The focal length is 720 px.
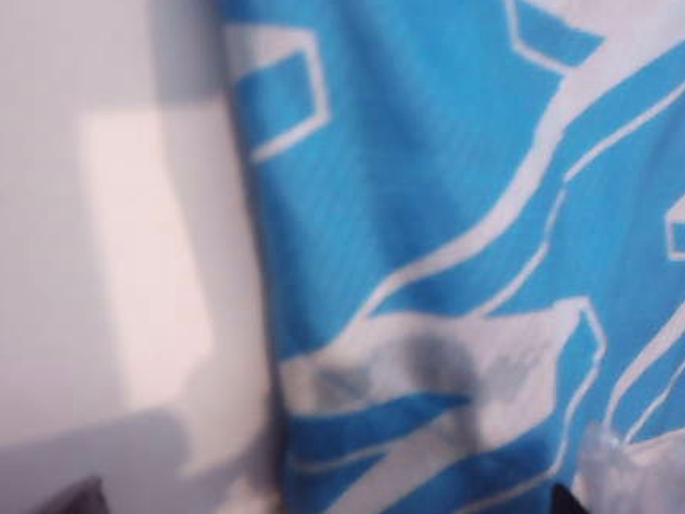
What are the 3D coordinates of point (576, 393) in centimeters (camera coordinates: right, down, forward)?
(5.1, 3.0, 15.7)

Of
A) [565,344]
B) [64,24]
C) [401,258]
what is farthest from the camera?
[565,344]

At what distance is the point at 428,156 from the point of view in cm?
11.5

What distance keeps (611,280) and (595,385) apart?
0.026 metres

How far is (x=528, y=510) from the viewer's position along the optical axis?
0.441ft

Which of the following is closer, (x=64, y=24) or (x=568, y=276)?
(x=64, y=24)

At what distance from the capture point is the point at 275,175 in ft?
0.356

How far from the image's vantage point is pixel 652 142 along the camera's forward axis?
0.173m

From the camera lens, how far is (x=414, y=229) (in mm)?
118

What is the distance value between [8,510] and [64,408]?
15 millimetres

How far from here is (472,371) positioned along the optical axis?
0.413 feet

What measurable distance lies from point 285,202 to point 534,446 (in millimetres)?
66

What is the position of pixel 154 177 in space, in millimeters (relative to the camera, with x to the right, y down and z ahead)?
(-27, -12, 108)

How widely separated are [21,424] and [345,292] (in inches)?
1.93

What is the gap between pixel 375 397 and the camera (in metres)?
0.123

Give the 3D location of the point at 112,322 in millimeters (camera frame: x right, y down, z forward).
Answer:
(-33, 9, 108)

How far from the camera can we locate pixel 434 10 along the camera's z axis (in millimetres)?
118

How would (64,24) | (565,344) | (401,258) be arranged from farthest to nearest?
(565,344) → (401,258) → (64,24)

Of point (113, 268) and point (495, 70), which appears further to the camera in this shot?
point (495, 70)

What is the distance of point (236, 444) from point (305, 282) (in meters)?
0.032

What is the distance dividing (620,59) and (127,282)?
120 mm

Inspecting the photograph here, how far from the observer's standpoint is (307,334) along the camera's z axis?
0.382 feet

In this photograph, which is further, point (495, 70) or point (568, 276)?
point (568, 276)
